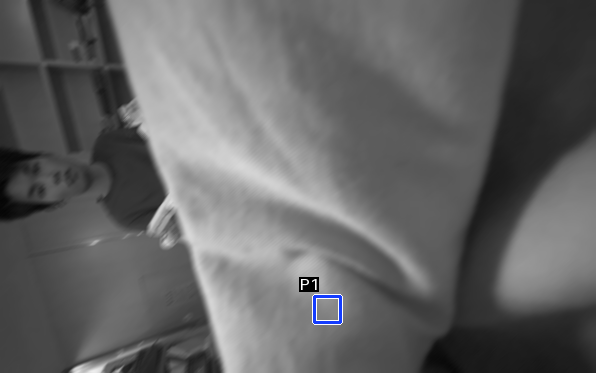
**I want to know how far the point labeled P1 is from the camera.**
about 2.3 inches

